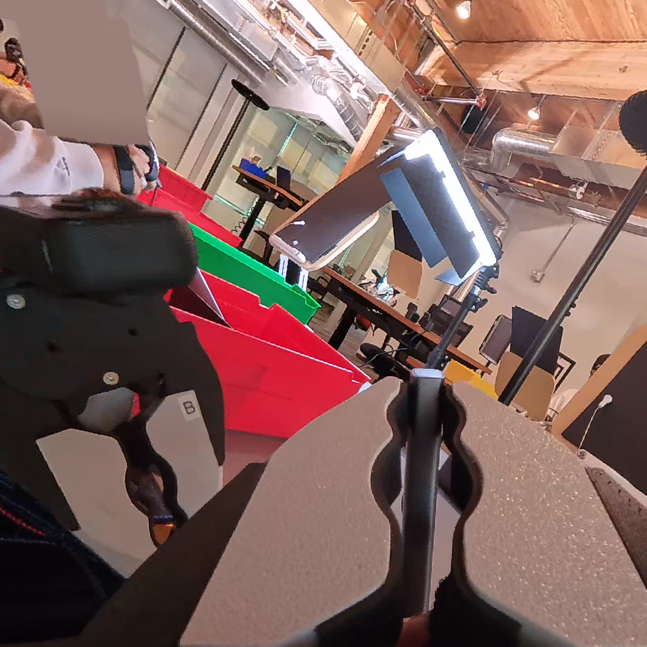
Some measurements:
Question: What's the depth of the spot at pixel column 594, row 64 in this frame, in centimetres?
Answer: Around 389.4 cm.

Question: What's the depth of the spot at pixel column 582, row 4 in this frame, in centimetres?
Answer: Around 379.3 cm.

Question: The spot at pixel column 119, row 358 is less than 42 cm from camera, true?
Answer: Yes.

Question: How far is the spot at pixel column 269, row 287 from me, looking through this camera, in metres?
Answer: Around 1.009 m.

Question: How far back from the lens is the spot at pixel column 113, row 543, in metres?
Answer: Around 0.221 m.

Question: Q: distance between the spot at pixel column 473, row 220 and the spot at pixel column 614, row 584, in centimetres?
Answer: Around 98.2 cm.

